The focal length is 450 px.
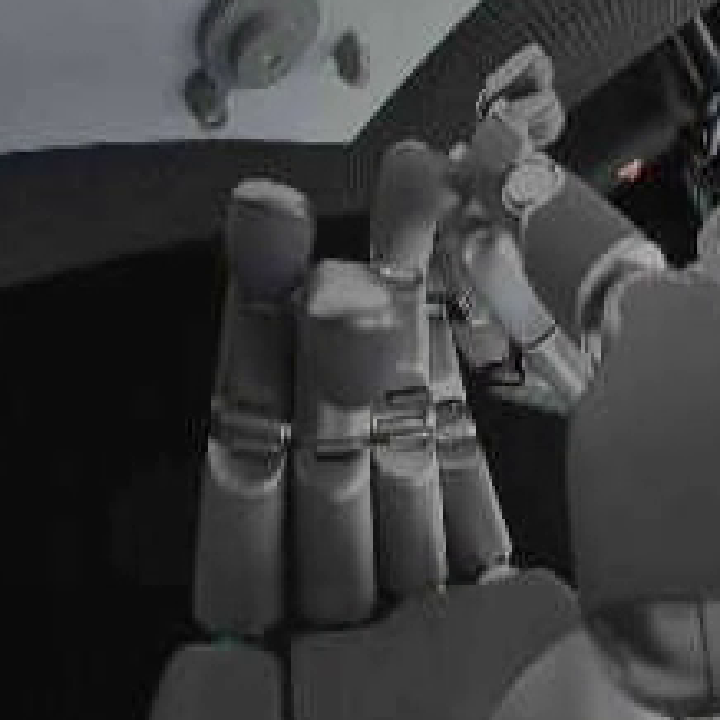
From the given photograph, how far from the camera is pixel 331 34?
23.4 centimetres

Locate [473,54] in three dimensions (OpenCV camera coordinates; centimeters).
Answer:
(8.3, -20.3, 32.5)

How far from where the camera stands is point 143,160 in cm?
24.9

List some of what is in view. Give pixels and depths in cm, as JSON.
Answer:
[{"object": "gear", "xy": [252, 21], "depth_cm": 18.0}]

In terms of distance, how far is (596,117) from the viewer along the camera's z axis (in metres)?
1.14

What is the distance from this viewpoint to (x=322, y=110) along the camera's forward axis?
303mm

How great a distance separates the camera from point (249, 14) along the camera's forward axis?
0.18 m

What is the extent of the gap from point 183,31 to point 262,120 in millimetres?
96

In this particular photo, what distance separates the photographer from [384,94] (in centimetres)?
32.3

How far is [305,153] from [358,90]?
0.217 feet

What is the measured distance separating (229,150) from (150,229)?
0.08 m

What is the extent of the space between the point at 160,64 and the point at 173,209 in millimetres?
127

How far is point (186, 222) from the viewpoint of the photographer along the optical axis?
1.112 feet

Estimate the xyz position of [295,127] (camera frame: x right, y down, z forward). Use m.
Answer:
(-0.051, -0.128, 0.303)

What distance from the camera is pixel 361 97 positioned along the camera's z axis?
310mm
